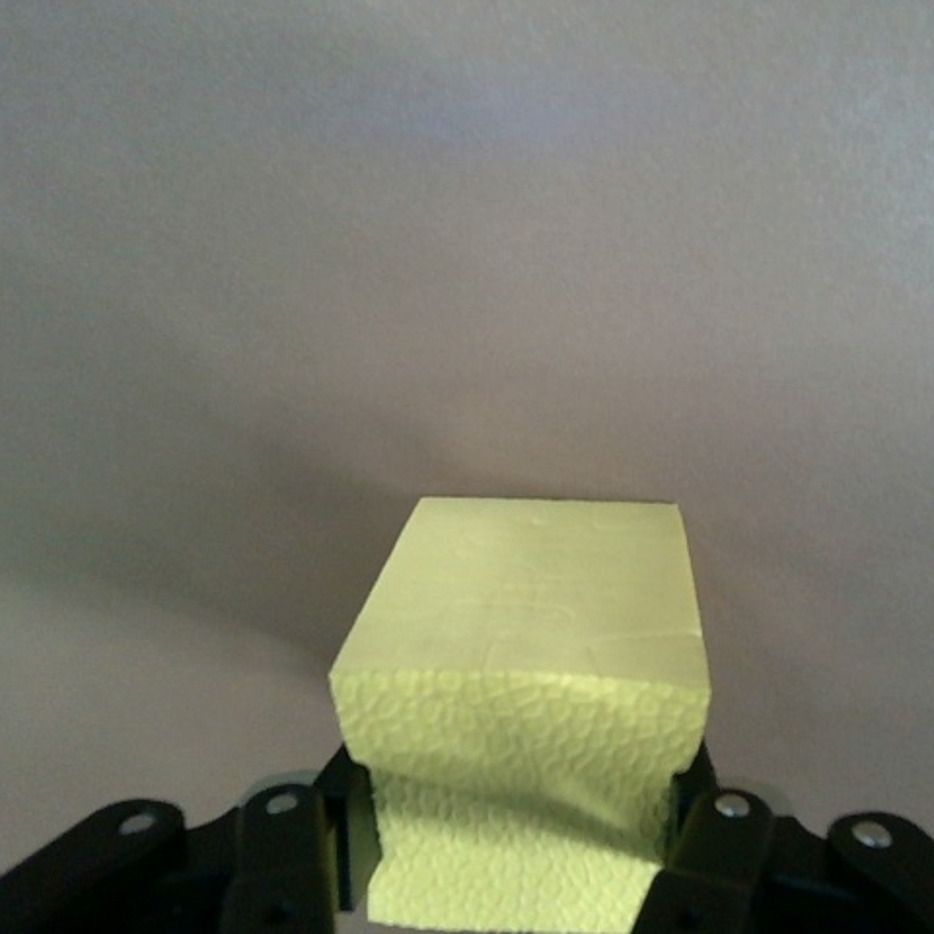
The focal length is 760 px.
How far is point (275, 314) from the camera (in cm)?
15.9
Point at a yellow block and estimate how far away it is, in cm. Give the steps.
Pixel: (520, 672)
Endpoints: (336, 711), (706, 719)
Size in pixels = √((706 − 336)² + (719 − 711)²) = 370 px
Real size ≈ 5.8 cm
Depth = focal length × real size ÷ size in pixels = 760 × 5.8 ÷ 370 = 11.9 cm
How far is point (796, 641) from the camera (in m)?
0.185
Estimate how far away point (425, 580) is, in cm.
13.7
